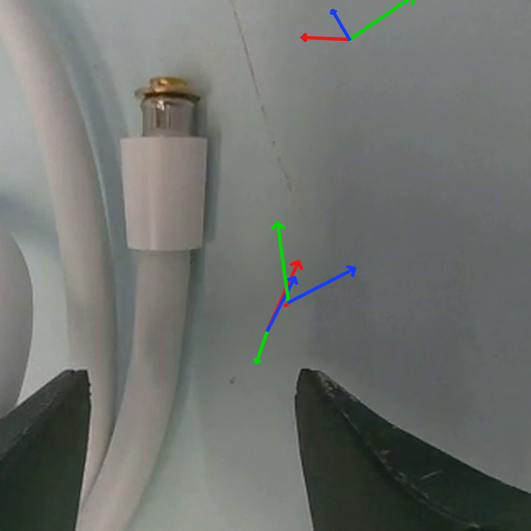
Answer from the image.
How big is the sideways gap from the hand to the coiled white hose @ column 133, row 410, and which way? left 17 millimetres
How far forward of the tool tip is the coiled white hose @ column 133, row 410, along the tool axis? 14 millimetres
